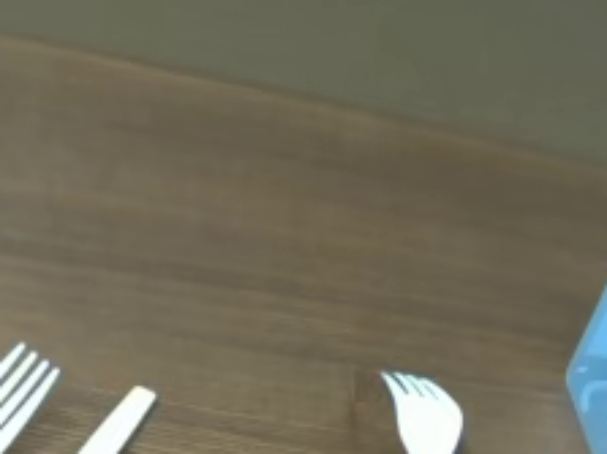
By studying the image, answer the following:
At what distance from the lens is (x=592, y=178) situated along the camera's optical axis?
2.075 feet

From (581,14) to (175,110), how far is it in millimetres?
274

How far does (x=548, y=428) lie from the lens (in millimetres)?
391

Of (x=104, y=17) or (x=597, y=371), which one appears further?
(x=104, y=17)

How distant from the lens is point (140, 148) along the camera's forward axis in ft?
1.647

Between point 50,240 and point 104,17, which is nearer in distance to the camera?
point 50,240

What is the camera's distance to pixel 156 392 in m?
0.347

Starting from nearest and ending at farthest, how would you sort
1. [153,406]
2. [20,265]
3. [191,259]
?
[153,406] → [20,265] → [191,259]

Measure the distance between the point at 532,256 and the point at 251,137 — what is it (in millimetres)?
183

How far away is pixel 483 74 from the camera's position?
612mm

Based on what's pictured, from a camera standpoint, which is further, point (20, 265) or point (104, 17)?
point (104, 17)

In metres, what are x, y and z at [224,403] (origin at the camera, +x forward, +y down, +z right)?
(0.351, 0.070, -0.032)

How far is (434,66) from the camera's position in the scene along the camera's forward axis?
0.608 m

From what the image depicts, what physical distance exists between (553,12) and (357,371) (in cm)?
31.8

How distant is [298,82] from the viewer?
611 mm

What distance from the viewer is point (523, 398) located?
1.327 feet

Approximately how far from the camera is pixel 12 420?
31.5 cm

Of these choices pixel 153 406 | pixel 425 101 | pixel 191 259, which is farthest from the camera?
pixel 425 101

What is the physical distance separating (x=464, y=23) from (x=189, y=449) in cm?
37.3

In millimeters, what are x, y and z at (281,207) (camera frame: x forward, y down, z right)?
(487, -10, -12)

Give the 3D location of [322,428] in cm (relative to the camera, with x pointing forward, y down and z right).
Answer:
(35.5, 8.1, 0.7)

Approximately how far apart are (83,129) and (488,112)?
287 millimetres

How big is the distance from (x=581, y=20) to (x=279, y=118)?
0.691ft
